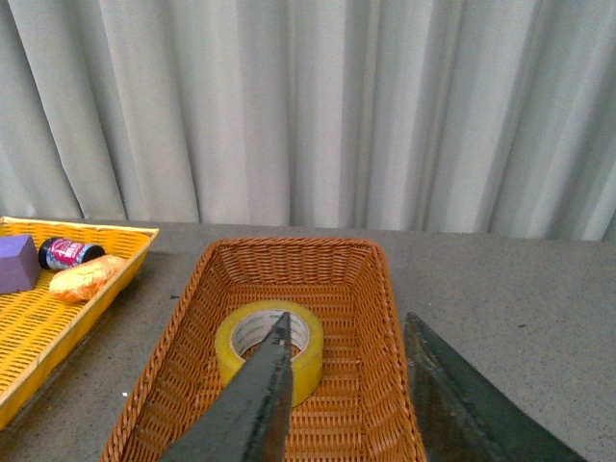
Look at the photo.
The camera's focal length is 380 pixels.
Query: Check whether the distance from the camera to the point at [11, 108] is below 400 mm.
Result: no
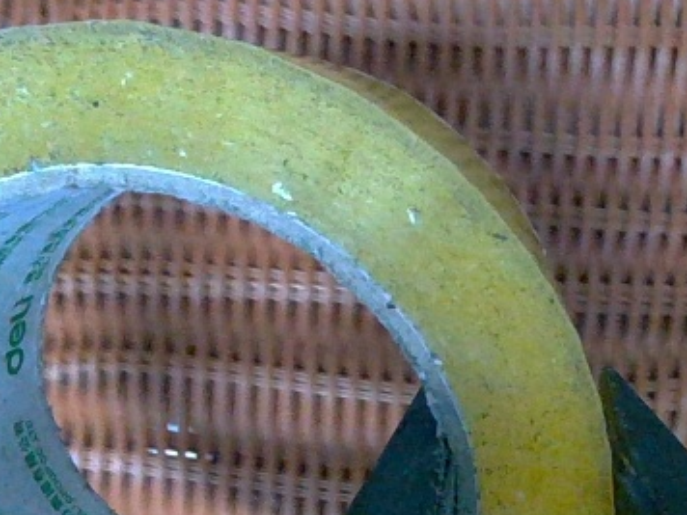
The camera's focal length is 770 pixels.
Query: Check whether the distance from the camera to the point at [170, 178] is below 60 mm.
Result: no
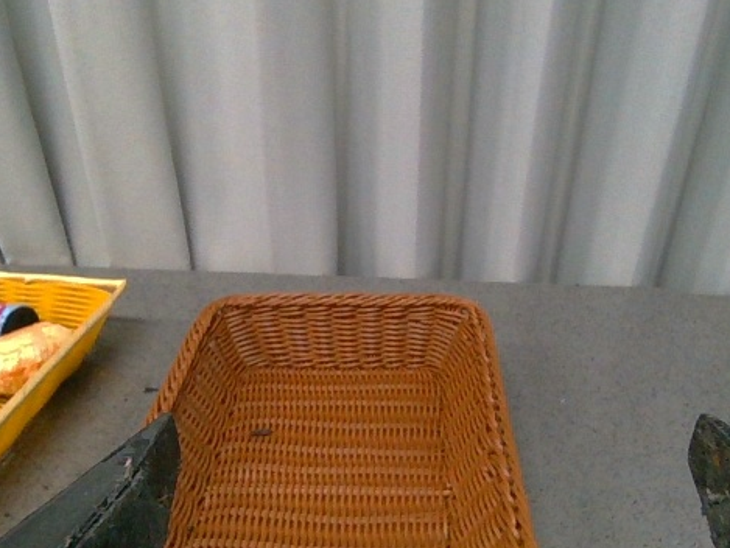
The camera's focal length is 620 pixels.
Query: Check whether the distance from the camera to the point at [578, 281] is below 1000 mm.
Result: yes
